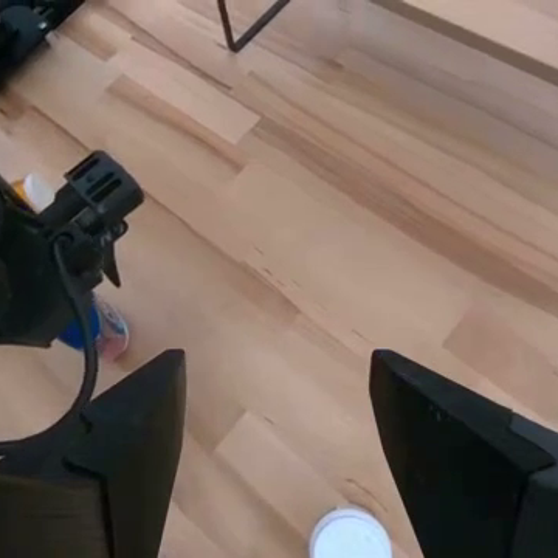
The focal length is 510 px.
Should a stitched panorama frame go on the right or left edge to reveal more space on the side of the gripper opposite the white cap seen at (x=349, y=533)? left
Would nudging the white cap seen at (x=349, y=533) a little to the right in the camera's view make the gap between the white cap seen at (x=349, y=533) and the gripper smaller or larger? larger
